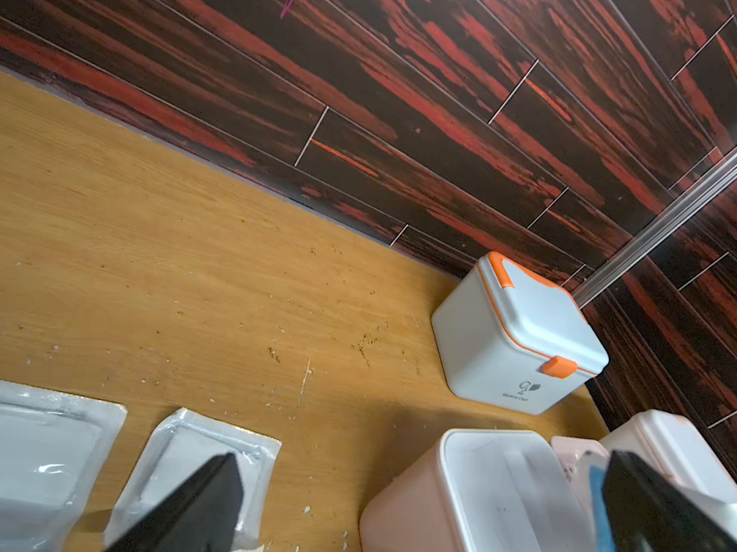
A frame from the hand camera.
> How far into the scene is point (235, 28), counting from the camera?
Options: 100.4 cm | 206.5 cm | 424.8 cm | 48.8 cm
48.8 cm
> Find the distance between point (167, 384) and point (235, 28).
Options: 85.4 cm | 18.3 cm | 8.5 cm | 39.6 cm
39.6 cm
> From this vantage point, how far off is point (733, 397)?
Options: 140.1 cm | 92.3 cm | 60.8 cm | 212.7 cm
60.8 cm
> Guess how far point (659, 422) is from the lens.
Options: 99.3 cm | 196.7 cm | 50.1 cm | 389.7 cm
50.1 cm
> I'm trying to figure out if point (167, 384) or point (699, 310) is closer to the camera. Which?
Options: point (699, 310) | point (167, 384)
point (167, 384)
> Could you tell me how far apart point (699, 310) and point (659, 422) really are?
Options: 32.7 cm | 20.3 cm | 52.9 cm
32.7 cm
> i need the depth for point (354, 454)
Options: 70.3 cm | 40.7 cm
40.7 cm
